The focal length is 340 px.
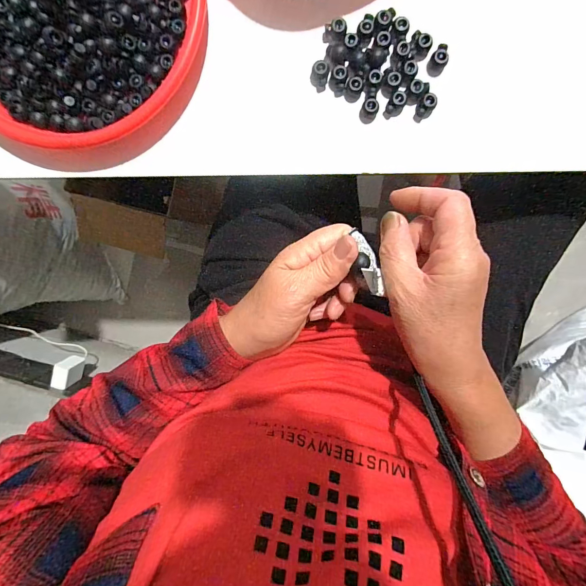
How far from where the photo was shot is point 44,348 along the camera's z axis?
0.807 metres

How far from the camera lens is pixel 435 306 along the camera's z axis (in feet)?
0.698

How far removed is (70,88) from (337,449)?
373mm

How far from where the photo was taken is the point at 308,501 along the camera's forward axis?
200mm

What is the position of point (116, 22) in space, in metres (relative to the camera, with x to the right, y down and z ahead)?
(-0.149, -0.229, 0.284)

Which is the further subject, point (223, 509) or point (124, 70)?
point (124, 70)

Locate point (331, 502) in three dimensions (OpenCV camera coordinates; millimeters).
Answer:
(23, 125, 203)

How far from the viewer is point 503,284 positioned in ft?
1.270

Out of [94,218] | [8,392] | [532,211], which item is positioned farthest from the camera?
[94,218]

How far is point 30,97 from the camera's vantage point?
12.02 inches

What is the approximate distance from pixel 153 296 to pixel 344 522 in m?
0.853

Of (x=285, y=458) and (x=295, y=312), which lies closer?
(x=285, y=458)

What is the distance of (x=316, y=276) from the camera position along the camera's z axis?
0.795 feet

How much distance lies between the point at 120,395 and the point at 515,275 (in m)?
0.425

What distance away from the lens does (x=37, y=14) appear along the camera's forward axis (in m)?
0.278

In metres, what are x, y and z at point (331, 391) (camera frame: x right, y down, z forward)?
(0.031, 0.079, 0.272)

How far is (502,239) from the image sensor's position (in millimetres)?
383

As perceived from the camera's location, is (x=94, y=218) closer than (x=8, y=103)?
No

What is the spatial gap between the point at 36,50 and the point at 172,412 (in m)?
0.329

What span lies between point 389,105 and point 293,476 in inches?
12.12

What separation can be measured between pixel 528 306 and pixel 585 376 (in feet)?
0.569

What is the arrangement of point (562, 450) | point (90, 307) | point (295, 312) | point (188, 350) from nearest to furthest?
point (295, 312) → point (188, 350) → point (562, 450) → point (90, 307)

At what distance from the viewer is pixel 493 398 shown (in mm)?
246
